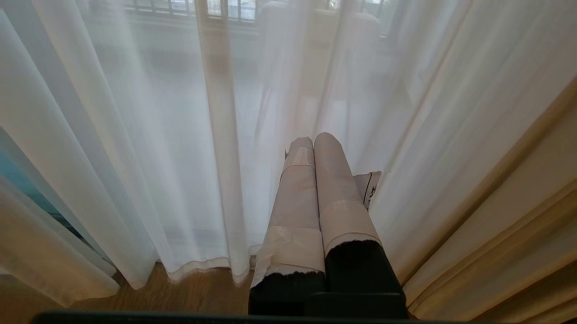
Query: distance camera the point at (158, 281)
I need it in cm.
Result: 99.4 cm
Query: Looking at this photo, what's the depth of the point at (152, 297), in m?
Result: 0.960 m
